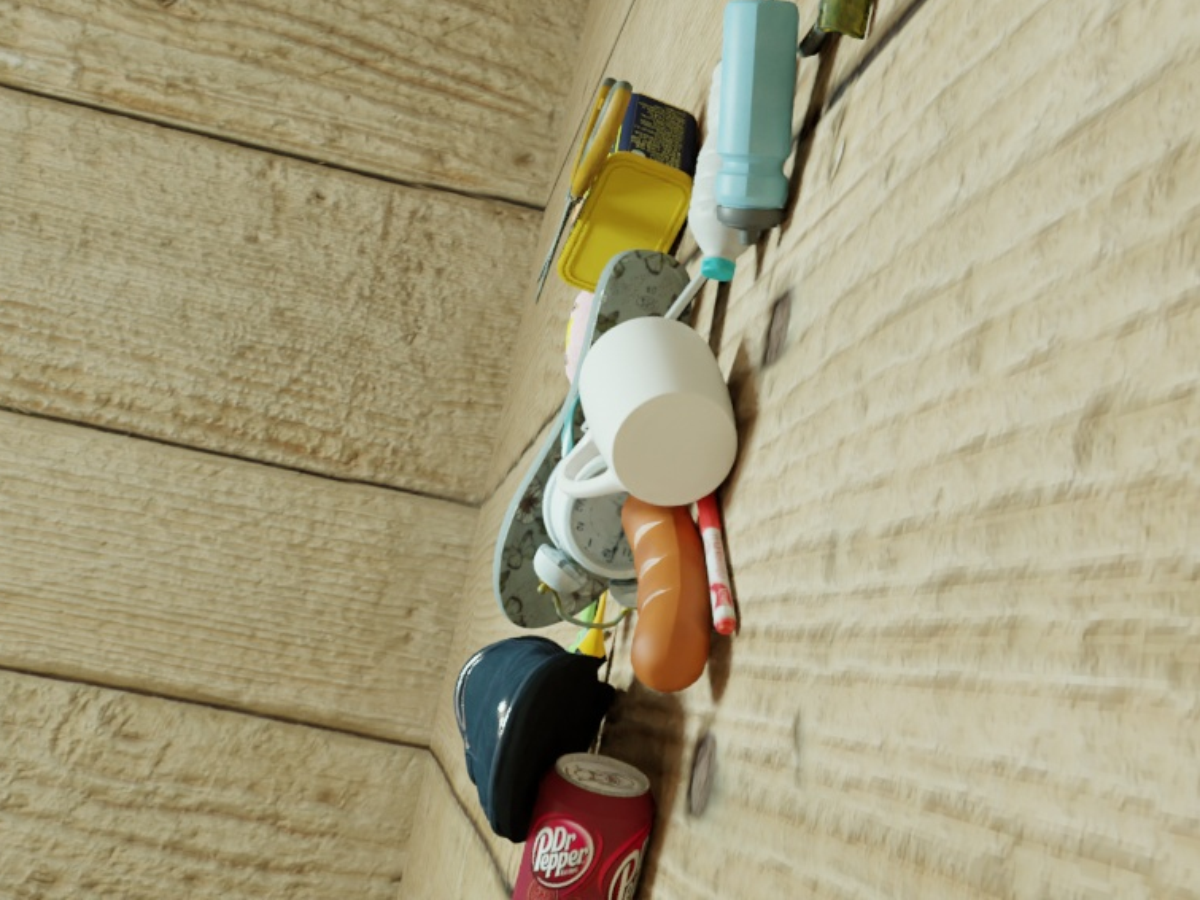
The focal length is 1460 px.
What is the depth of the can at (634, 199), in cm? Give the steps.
Edge pixels: (625, 83), (580, 290)
Actual span ≈ 16.9 cm
Span in the image = √((625 − 580)² + (290 − 83)²) = 212 px
Depth = focal length × actual span / span in the image = 1460 × 16.9 / 212 = 116.4 cm
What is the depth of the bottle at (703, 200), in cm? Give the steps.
Edge pixels: (717, 64), (751, 245)
Actual span ≈ 10.7 cm
Span in the image = √((751 − 717)² + (245 − 64)²) = 184 px
Depth = focal length × actual span / span in the image = 1460 × 10.7 / 184 = 84.9 cm
